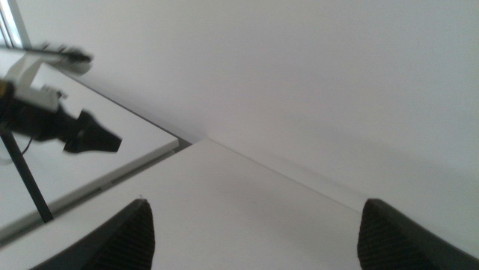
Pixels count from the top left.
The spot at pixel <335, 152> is 12 centimeters above the table.
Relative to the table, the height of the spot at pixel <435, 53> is 35 centimeters.
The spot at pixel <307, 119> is 17 centimeters above the table.
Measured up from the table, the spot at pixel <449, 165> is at 18 centimeters.
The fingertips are 41 centimeters off the table.
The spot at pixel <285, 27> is 35 centimeters above the table.
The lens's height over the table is 50 centimeters.
